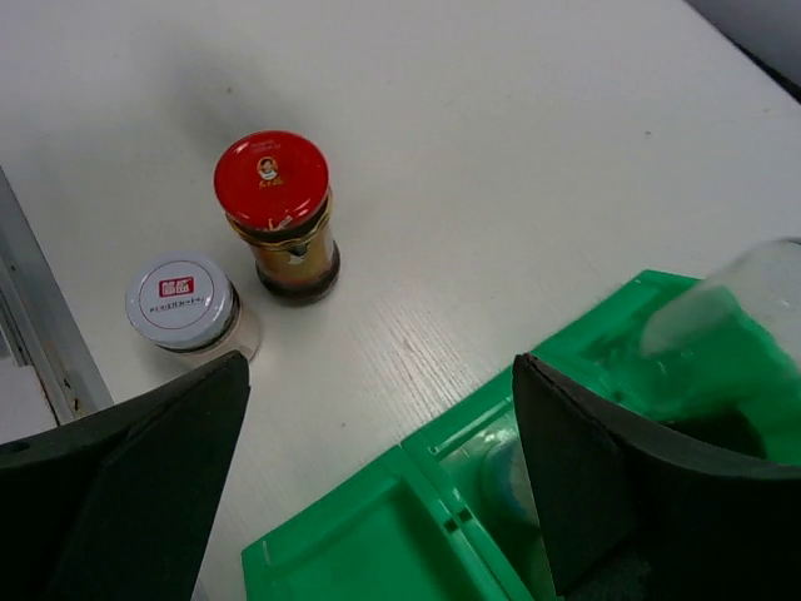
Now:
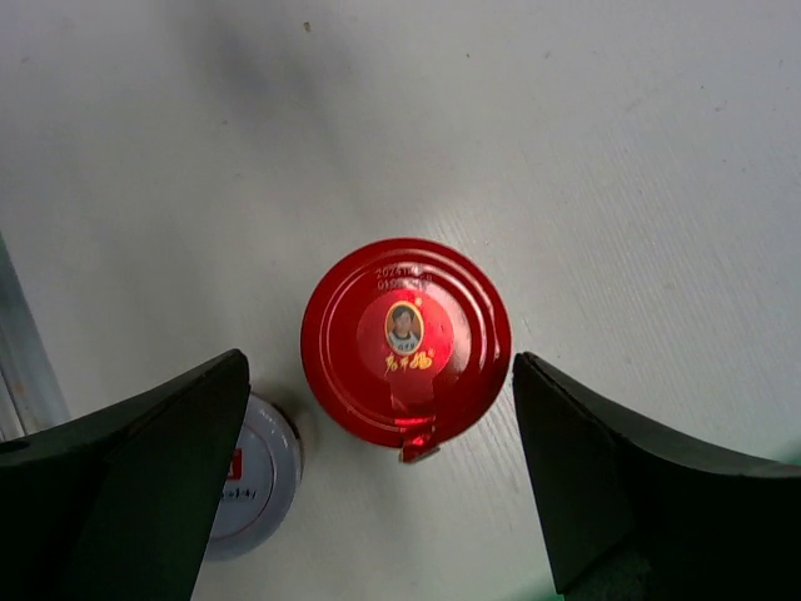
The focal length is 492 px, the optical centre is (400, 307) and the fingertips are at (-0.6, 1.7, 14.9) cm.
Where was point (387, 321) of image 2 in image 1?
[258, 166]
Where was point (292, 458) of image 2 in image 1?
[226, 284]
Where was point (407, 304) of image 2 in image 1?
[268, 157]
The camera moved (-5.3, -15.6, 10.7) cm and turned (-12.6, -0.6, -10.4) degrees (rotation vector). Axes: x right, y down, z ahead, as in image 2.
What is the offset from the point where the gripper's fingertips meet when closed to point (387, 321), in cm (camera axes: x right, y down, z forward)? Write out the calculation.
Same point in image 1: (258, 166)
Lens distortion: small
Without the rotation = (258, 166) rotated by (12.6, 0.6, 10.4) degrees = (290, 14)
Parallax in y = 14 − 321 = -307 px
Pixels from centre = 14 − 307 = -293 px
Depth = (focal length × move down − pixels from centre × move ahead) ÷ parallax = (492 × (-15.6) − (-293) × 10.7) ÷ (-307) = (-7675.2 − (-3135.1)) ÷ (-307) = -4540.1 ÷ (-307) = 14.8 cm
Right of the camera = (x − centre x) × depth ÷ focal length = (387 − 400) × 14.8 ÷ 492 = -0.4 cm
Down from the camera = (y − centre y) × depth ÷ focal length = (321 − 307) × 14.8 ÷ 492 = 0.4 cm
From the fingertips = (right, down, depth) − fingertips = (-0.4, 0.4, 14.8) − (-0.6, 1.7, 14.9) = (0.2, -1.3, -0.1) cm
If I closed now, would that point be between the fingertips? maybe
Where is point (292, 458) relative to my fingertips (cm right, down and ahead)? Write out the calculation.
Same point in image 1: (226, 284)
Lens distortion: small
Without the rotation = (226, 284) rotated by (12.6, 0.6, 10.4) degrees = (242, 141)
Parallax in y = 141 − 458 = -317 px
Pixels from centre = 141 − 307 = -166 px
Depth = (focal length × move down − pixels from centre × move ahead) ÷ parallax = (492 × (-15.6) − (-166) × 10.7) ÷ (-317) = (-7675.2 − (-1776.2)) ÷ (-317) = -5899 ÷ (-317) = 18.6 cm
Right of the camera = (x − centre x) × depth ÷ focal length = (292 − 400) × 18.6 ÷ 492 = -4.1 cm
Down from the camera = (y − centre y) × depth ÷ focal length = (458 − 307) × 18.6 ÷ 492 = 5.7 cm
From the fingertips = (right, down, depth) − fingertips = (-4.1, 5.7, 18.6) − (-0.6, 1.7, 14.9) = (-3.5, 4.0, 3.7) cm
If I closed now, would that point be between the fingertips? no
